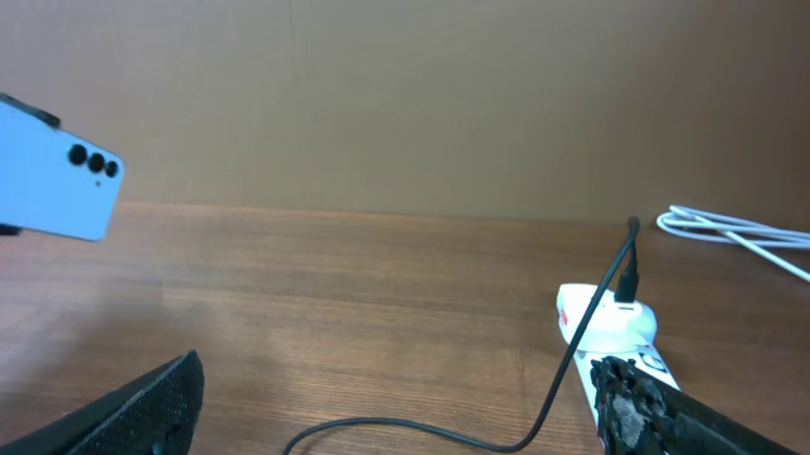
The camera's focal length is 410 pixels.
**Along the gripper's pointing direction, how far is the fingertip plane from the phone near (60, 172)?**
7.6 inches

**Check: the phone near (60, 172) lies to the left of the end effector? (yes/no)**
Yes

